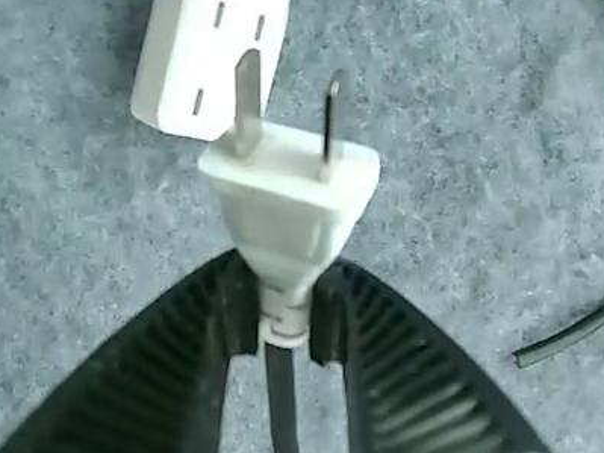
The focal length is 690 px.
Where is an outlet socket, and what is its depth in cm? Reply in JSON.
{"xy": [211, 34], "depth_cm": 18.1}
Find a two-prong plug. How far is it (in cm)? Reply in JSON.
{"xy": [289, 190], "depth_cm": 10.1}
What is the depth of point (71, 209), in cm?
20.3
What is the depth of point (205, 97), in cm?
18.3
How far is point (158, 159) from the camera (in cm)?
20.7
